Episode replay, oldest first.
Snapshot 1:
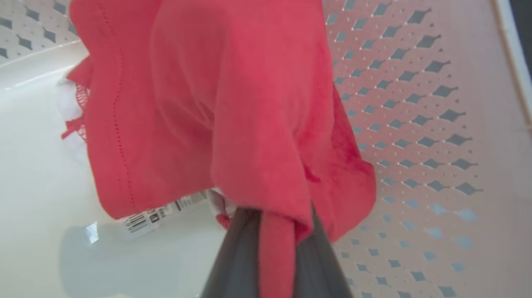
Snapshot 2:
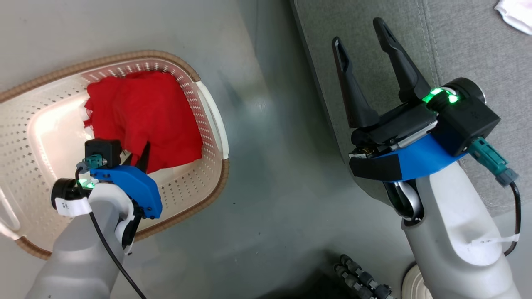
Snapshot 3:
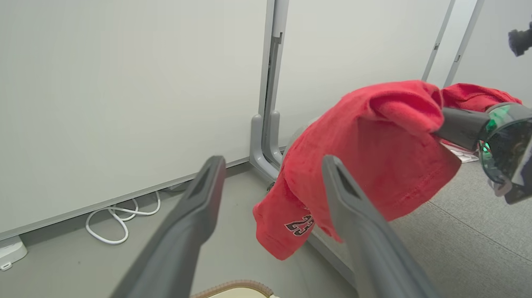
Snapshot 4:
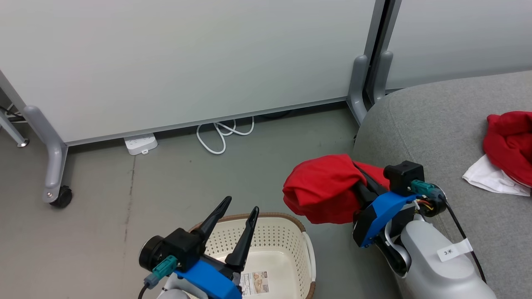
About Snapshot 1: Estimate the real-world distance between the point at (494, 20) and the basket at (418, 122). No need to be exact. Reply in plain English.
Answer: The segment joining the point at (494, 20) and the basket at (418, 122) has a length of 53 millimetres.
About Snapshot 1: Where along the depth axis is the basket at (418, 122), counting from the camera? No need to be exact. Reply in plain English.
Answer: By my estimate, the basket at (418, 122) is 126 millimetres from the camera.
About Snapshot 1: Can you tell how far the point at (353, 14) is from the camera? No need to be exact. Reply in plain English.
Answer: The point at (353, 14) sits 131 millimetres from the camera.
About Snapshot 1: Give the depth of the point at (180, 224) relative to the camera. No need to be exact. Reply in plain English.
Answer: The scene depth at the point at (180, 224) is 183 millimetres.
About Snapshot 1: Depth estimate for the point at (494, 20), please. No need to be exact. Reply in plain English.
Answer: The estimated depth of the point at (494, 20) from the camera is 86 millimetres.
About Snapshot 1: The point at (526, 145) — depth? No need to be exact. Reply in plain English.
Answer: The point at (526, 145) is at a depth of 90 millimetres.
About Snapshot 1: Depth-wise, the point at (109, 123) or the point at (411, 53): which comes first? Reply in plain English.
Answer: Of the point at (411, 53) and the point at (109, 123), the one nearer the lens is the point at (411, 53).
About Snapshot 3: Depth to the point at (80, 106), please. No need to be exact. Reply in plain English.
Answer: The camera is separated from the point at (80, 106) by 576 millimetres.
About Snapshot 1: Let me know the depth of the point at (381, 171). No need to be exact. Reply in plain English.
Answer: The depth of the point at (381, 171) is 157 millimetres.
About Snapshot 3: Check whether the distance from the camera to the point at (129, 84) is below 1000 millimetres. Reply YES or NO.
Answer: YES
